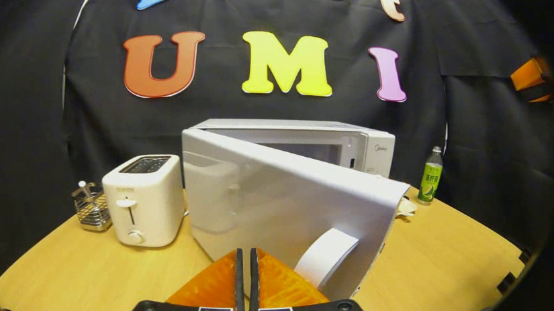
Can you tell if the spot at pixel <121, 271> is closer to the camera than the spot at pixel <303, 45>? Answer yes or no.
yes
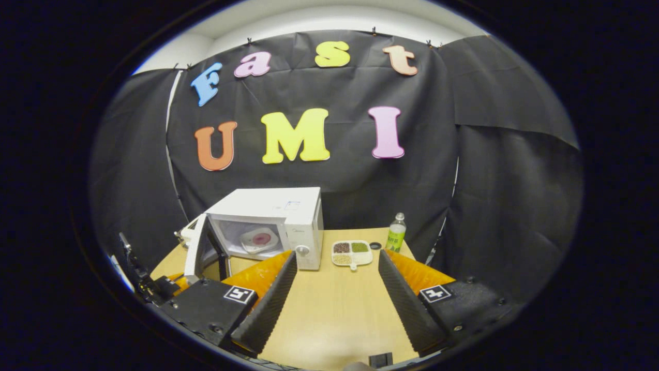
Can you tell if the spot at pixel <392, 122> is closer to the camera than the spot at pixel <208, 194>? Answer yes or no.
yes
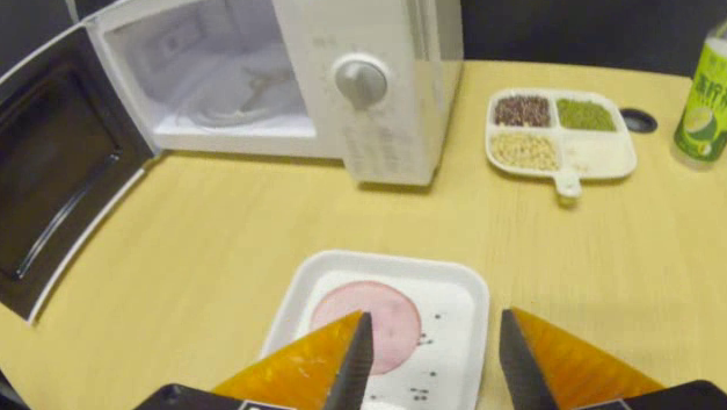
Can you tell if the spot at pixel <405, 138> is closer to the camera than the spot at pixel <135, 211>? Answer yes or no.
yes
